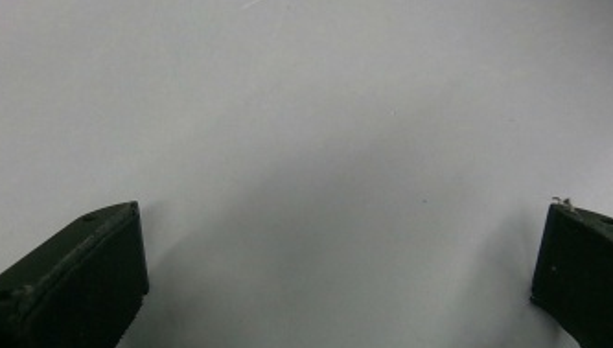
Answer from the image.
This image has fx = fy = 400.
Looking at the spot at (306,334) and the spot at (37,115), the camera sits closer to the spot at (306,334).
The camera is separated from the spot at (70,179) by 123mm.
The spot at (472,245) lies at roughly 116mm from the camera.
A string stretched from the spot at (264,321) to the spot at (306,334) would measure 12mm.
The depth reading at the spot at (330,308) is 108mm.
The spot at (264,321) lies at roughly 105mm from the camera.
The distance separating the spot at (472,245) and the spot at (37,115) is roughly 144mm.
